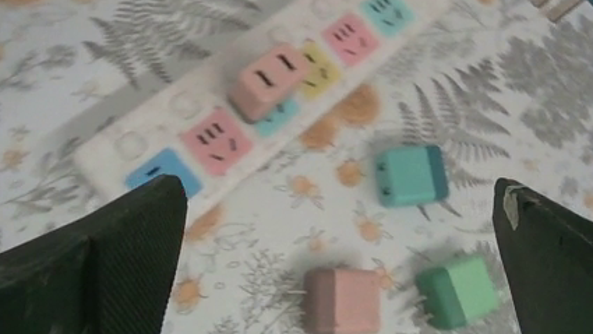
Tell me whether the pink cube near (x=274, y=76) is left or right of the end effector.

left

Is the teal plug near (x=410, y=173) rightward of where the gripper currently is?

yes

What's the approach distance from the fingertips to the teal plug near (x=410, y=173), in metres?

about 0.142 metres

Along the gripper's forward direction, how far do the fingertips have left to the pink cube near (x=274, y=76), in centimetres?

about 14.8 centimetres

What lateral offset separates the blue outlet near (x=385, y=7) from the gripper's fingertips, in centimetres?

right by 3.7 centimetres

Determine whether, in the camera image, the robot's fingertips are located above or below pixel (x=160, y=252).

above

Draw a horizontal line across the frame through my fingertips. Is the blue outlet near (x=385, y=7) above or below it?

above

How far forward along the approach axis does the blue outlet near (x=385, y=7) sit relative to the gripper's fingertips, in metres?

about 0.257 metres

